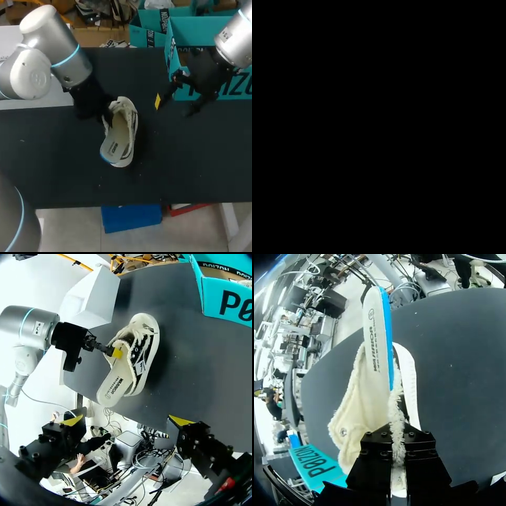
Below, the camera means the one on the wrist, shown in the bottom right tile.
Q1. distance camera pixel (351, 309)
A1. 159 cm

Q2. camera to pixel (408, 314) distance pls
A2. 17 cm

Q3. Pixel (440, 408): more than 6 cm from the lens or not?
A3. yes

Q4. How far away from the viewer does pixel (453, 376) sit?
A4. 13 cm

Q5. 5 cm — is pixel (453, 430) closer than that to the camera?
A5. no

